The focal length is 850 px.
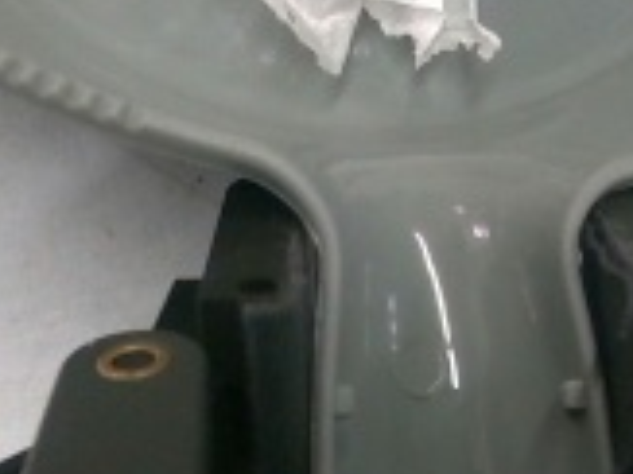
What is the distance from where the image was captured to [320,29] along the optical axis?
120 millimetres

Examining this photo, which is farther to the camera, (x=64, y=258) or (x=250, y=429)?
(x=64, y=258)

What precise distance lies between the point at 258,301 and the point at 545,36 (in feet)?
0.242

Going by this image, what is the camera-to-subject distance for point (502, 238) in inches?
3.87

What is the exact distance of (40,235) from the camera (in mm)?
116

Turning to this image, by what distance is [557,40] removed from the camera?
0.426 ft

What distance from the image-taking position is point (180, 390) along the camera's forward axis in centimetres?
7.3

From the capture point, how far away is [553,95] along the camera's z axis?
0.126 metres

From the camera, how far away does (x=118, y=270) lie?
0.381 feet

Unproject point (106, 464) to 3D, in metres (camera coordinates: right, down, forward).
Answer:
(-0.016, 0.017, 0.064)

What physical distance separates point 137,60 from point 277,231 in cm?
3.8

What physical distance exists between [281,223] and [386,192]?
1.7 cm

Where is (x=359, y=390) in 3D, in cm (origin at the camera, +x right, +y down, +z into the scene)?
(0.5, 1.7, 9.0)

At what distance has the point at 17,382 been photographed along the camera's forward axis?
11.0 cm

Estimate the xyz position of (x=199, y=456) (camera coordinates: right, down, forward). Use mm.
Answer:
(-9, 17, 65)

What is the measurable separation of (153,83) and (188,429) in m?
0.060

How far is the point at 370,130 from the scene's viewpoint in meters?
0.119

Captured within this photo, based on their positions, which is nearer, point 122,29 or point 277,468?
point 277,468

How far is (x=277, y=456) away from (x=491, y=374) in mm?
24

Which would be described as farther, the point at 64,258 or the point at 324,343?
the point at 64,258
